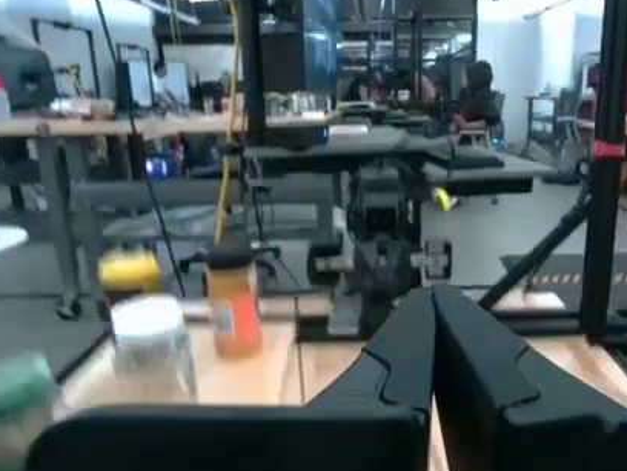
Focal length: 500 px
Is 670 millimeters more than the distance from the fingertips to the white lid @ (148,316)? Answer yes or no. Yes.
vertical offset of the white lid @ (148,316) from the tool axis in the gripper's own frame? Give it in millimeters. 133 millimeters down.
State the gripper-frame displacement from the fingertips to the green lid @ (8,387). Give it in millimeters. 229 millimeters to the left / 130 millimeters down / 136 millimeters forward.
